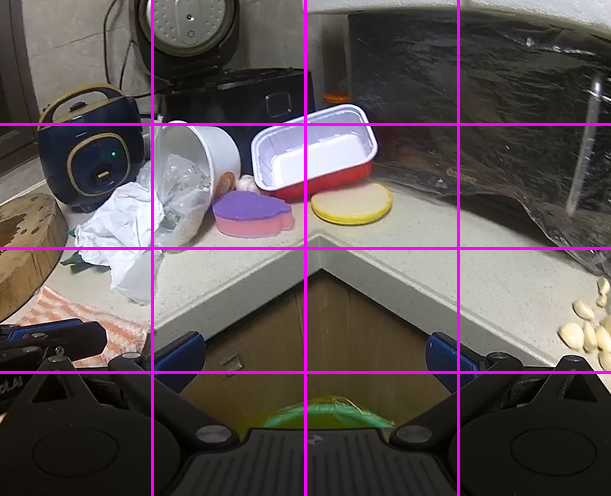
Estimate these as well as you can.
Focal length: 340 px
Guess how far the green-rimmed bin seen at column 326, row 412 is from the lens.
0.552m
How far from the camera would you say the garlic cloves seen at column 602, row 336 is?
0.222m
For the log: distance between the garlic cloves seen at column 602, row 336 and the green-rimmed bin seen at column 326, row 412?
0.460m
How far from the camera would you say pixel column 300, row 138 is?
0.515m
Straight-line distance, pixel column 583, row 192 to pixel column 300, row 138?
0.406m
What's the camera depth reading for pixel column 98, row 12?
0.530m
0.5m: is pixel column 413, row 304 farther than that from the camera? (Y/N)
N
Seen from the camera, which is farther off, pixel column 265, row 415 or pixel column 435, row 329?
Pixel column 265, row 415
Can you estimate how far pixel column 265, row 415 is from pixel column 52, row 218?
0.488m
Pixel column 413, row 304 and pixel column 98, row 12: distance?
0.866m
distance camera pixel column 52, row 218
0.440m
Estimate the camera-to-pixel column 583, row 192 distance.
0.268m
